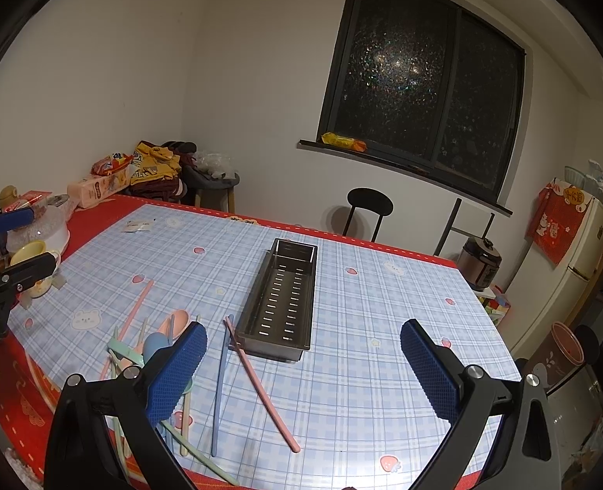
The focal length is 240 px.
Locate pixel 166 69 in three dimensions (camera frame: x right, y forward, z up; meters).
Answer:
(-0.716, 0.860, 0.941)

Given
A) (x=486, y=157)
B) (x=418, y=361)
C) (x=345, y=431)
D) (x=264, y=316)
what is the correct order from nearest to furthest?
(x=418, y=361) → (x=345, y=431) → (x=264, y=316) → (x=486, y=157)

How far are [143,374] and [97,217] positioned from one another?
77.6 cm

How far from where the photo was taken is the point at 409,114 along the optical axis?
3.987 ft

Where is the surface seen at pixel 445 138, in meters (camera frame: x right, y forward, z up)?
(0.938, 1.255, 0.706)

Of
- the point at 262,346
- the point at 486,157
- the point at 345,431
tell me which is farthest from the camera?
the point at 486,157

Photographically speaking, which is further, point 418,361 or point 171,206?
point 171,206

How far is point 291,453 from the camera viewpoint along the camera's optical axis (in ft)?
0.637

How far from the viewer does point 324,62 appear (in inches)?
40.86

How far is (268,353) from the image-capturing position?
31.1 centimetres

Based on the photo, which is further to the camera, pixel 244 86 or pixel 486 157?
pixel 486 157

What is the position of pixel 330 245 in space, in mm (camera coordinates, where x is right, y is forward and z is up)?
(78, 644, -2)

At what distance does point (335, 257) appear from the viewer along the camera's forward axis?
23.53 inches

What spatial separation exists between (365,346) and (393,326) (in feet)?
0.278

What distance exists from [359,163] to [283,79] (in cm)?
65.6

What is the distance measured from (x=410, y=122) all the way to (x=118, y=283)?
1594 millimetres

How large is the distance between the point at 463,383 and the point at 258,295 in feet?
1.143

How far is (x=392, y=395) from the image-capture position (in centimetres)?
27.9

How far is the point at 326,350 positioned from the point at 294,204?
1.164 meters

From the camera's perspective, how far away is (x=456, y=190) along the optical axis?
1278mm

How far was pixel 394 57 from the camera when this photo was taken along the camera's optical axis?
1047 mm

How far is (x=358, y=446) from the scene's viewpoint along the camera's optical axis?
0.208 metres
